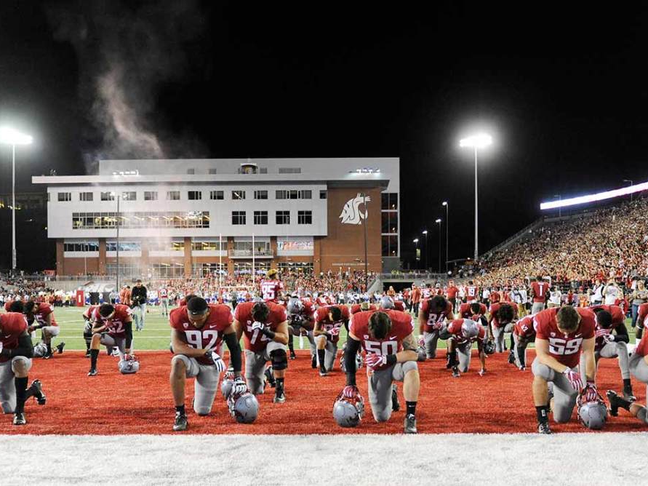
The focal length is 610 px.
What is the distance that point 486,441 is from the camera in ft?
21.2

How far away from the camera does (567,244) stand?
163 ft

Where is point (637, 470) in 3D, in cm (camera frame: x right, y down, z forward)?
(280, 203, 544)

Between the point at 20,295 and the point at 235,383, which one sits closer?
the point at 235,383

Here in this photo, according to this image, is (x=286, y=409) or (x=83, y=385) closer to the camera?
(x=286, y=409)

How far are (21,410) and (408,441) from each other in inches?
187

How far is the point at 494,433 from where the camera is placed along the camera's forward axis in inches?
270

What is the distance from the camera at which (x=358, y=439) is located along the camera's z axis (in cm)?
658

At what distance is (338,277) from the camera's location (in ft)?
190

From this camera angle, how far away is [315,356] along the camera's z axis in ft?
42.3

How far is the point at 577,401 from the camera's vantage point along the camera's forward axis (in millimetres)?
7187

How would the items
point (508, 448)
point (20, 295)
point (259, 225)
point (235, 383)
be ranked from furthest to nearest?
point (259, 225) → point (20, 295) → point (235, 383) → point (508, 448)

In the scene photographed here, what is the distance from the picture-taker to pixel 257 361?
9299mm

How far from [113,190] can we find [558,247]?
45.6 metres

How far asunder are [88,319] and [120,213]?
53.9 m

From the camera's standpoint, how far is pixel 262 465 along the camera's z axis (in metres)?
5.64

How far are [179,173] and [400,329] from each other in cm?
7193

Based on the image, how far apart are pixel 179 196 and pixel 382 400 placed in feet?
198

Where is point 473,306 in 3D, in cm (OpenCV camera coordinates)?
(316, 134, 1283)

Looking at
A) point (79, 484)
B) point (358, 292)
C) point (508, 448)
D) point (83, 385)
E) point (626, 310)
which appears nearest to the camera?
point (79, 484)

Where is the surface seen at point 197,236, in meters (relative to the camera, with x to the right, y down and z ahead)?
(-13.60, -0.74, 64.82)

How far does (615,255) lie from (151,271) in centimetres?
4551

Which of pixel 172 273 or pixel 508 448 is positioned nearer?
pixel 508 448
